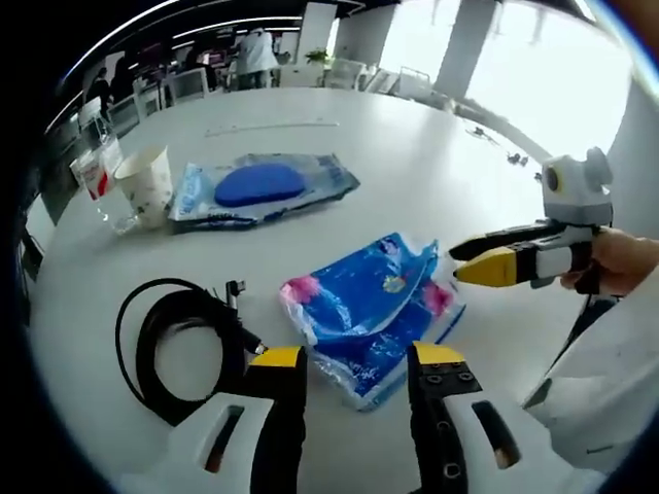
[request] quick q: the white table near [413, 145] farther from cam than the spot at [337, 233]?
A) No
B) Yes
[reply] B
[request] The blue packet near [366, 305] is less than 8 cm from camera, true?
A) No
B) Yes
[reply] A
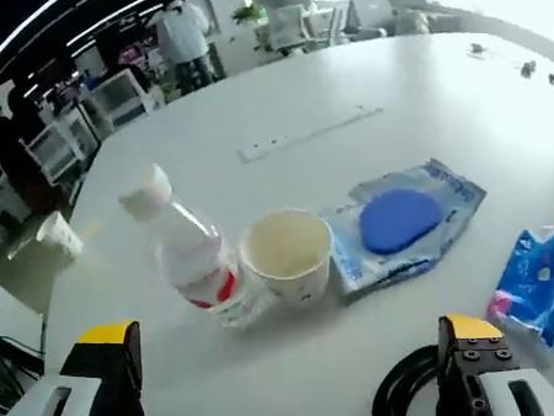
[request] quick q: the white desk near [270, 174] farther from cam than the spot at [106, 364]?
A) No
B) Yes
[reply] B
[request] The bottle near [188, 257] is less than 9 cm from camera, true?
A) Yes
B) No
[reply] B
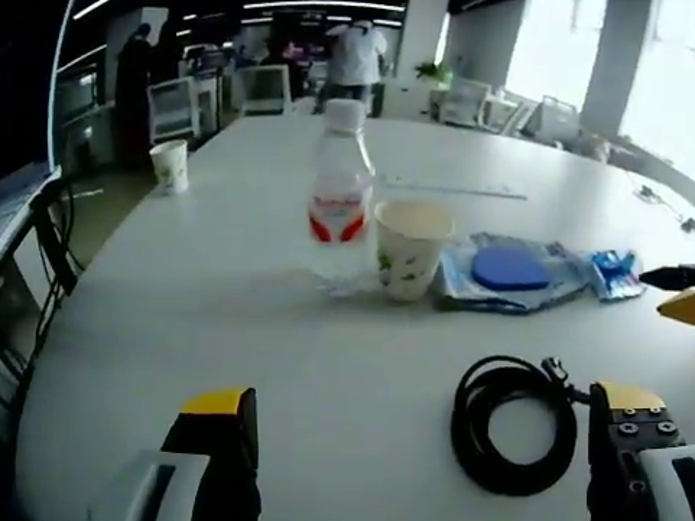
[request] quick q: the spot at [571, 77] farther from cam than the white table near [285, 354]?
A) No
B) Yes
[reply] B
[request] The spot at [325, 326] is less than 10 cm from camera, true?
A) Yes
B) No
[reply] B
